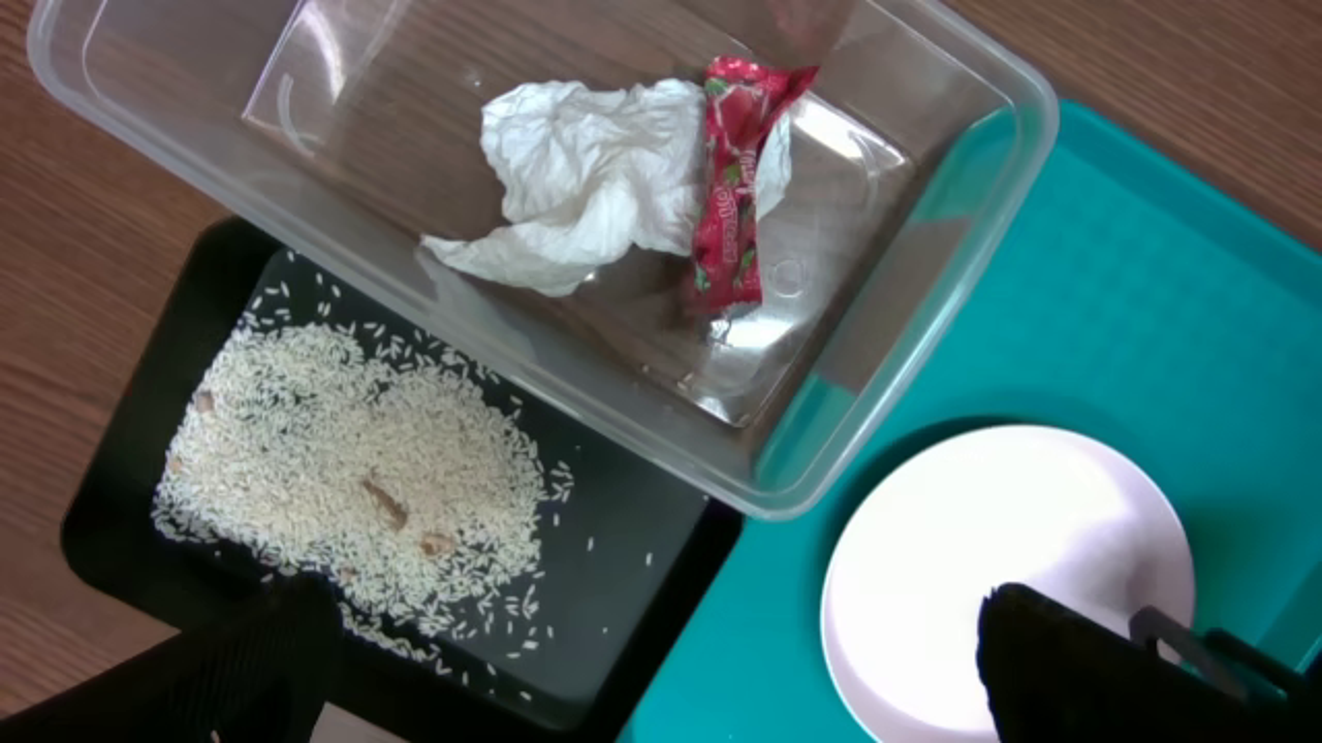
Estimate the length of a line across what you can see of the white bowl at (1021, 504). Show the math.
Physical size ≈ 19.0 cm
Edges: (831, 672), (1149, 480)
Size in pixels = sqrt((1149 - 831)^2 + (672 - 480)^2) = 371 px
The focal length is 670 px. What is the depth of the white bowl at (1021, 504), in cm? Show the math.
Distance from the camera = focal length * physical size / size in pixels = 670 * 19.0 / 371 = 34.3 cm
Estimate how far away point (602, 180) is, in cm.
27.0
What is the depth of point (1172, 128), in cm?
32.5
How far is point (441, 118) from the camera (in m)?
0.315
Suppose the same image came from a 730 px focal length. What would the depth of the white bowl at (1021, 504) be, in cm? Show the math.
Distance from the camera = focal length * physical size / size in pixels = 730 * 19.0 / 371 = 37.4 cm
